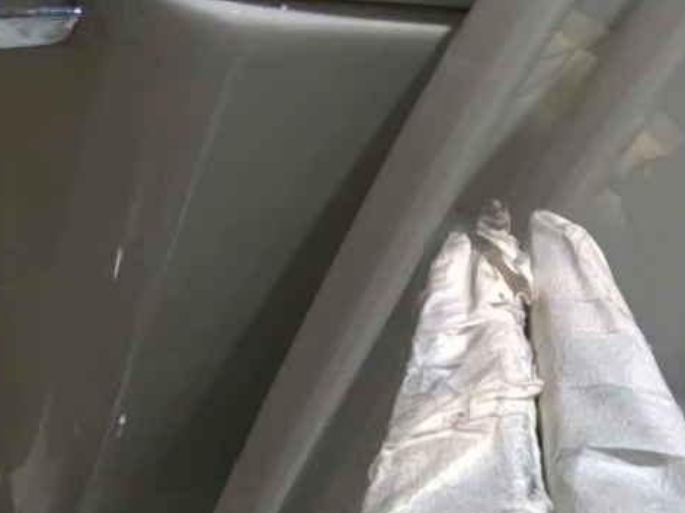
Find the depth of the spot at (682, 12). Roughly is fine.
15 centimetres.
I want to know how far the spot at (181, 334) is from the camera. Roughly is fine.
23 centimetres.
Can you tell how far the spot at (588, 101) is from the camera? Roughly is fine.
16 centimetres.
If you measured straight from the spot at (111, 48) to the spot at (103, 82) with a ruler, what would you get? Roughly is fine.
1 centimetre.
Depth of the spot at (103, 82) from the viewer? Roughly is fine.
20 centimetres.
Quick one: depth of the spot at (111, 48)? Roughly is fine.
19 centimetres.
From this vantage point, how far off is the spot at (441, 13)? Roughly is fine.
18 centimetres.
